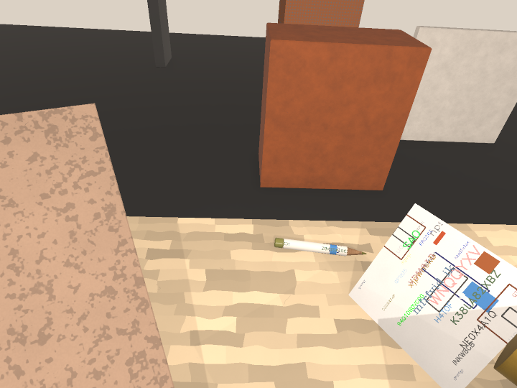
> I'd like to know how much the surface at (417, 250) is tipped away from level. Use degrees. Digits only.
59
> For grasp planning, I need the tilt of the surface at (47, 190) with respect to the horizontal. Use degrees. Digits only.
37
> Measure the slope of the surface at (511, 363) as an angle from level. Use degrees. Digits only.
89
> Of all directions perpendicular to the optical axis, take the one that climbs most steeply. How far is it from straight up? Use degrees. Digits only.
37
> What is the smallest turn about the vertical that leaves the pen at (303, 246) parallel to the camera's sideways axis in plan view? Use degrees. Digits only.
7
